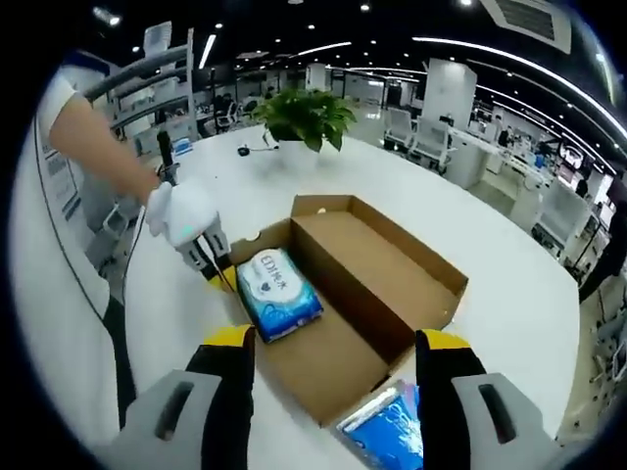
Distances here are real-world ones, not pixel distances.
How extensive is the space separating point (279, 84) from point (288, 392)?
21.476 ft

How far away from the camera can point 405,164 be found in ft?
2.96

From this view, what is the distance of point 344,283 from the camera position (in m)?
0.29

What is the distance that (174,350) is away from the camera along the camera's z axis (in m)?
0.24

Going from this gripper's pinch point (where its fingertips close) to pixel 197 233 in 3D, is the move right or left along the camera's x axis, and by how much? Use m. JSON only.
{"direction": "left", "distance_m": 0.159}

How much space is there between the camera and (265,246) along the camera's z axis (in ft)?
1.16

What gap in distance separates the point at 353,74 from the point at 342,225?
6.60 meters

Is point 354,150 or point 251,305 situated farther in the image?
point 354,150

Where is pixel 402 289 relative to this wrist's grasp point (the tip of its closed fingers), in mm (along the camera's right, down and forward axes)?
(94, 17, 151)

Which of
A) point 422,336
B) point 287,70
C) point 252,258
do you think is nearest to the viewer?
point 422,336

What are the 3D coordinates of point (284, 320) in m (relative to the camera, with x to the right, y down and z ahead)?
(-0.061, 0.113, 0.267)

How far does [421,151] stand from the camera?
243.8cm

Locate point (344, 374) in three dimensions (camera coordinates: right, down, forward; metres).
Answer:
(0.022, 0.192, 0.247)

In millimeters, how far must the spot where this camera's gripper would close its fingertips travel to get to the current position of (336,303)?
206

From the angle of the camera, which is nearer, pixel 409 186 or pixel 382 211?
pixel 382 211

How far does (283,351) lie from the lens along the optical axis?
0.27m

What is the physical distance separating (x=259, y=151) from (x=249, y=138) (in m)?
0.36

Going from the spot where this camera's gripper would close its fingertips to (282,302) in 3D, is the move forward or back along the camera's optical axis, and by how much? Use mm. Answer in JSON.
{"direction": "forward", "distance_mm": 145}

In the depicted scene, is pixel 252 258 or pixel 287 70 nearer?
pixel 252 258

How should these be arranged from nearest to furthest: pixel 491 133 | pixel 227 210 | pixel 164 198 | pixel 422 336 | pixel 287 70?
pixel 422 336 → pixel 164 198 → pixel 227 210 → pixel 491 133 → pixel 287 70

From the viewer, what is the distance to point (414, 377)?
0.778 ft

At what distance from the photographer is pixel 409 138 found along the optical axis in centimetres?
255.3

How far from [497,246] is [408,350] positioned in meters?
0.50

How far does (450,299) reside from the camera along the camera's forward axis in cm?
29.2

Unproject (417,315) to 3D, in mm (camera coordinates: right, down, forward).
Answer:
(116, 100, 239)

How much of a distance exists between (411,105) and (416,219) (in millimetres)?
5609

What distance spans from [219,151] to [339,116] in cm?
78.0
